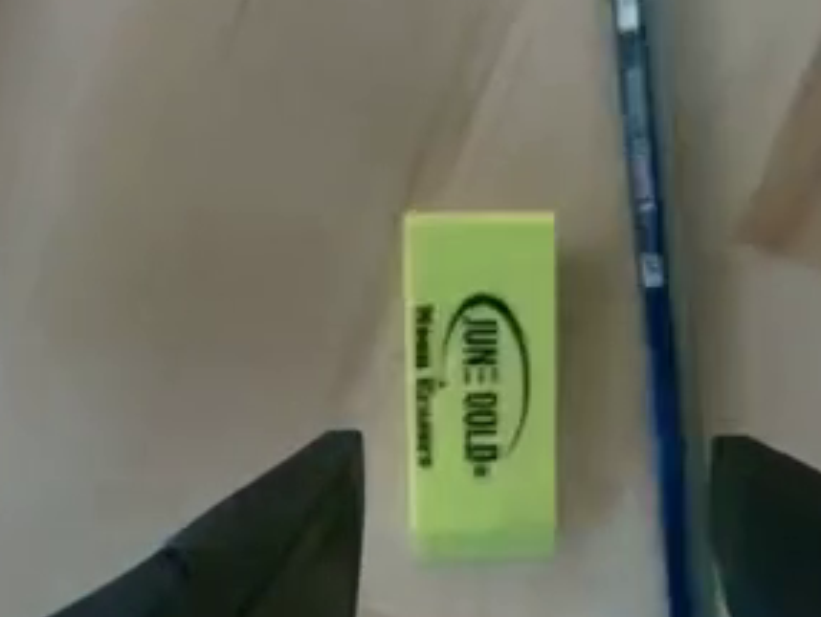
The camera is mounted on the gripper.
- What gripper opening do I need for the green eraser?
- roughly 0.8 inches
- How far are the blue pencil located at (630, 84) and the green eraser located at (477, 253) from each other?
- roughly 1.2 inches
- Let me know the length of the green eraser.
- roughly 1.8 inches
